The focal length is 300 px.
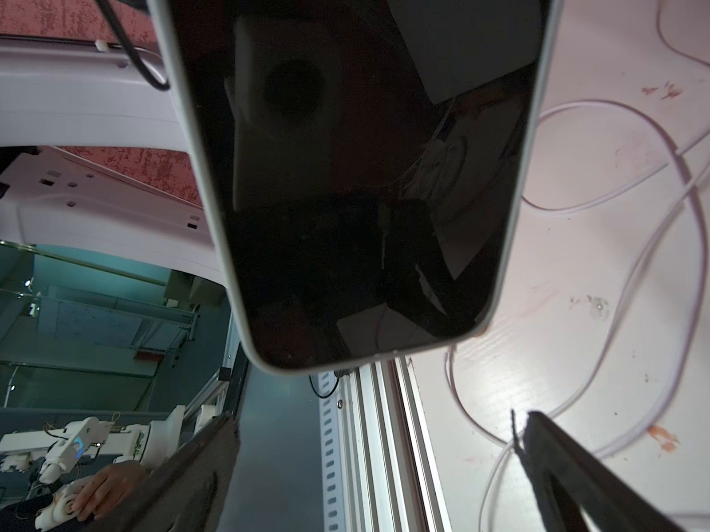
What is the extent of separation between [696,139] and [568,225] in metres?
0.082

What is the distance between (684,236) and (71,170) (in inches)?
17.81

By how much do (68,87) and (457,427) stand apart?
0.347 m

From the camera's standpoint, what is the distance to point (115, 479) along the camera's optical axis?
71.8 cm

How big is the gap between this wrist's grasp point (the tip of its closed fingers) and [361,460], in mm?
270

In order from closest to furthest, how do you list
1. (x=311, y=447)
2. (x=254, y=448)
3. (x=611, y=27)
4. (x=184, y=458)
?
(x=184, y=458)
(x=611, y=27)
(x=311, y=447)
(x=254, y=448)

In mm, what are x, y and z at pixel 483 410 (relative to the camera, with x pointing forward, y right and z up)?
(234, 103, -108)

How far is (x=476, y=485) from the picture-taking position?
0.728 ft

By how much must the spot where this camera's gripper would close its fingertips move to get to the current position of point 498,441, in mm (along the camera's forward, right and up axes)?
(122, 100, -73)

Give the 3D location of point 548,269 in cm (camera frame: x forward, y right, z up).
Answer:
(22.3, 15.1, -0.3)

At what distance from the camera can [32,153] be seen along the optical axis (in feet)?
0.850

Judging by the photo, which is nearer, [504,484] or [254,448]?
[504,484]

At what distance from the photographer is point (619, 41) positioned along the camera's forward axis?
0.226 m

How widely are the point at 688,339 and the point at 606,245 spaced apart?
6.8 centimetres

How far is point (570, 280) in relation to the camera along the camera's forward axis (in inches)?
8.19

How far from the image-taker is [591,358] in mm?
185

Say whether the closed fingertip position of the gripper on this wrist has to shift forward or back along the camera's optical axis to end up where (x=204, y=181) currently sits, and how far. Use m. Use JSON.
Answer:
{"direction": "back", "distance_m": 0.036}

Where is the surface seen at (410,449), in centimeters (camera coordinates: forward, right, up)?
(28.2, 5.3, -16.1)

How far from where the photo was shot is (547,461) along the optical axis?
0.256ft

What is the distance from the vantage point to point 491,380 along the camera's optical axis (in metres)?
0.236

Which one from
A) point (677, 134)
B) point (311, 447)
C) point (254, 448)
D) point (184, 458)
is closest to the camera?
point (184, 458)

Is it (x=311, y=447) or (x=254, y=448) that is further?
(x=254, y=448)

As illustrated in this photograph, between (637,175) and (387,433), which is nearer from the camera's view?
(637,175)

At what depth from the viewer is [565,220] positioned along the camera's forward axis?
8.79 inches

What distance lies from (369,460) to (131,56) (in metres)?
0.364

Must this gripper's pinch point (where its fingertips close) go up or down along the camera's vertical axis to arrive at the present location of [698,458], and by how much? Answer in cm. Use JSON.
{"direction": "down", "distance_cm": 4.1}

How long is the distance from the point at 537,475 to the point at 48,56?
29.9 centimetres
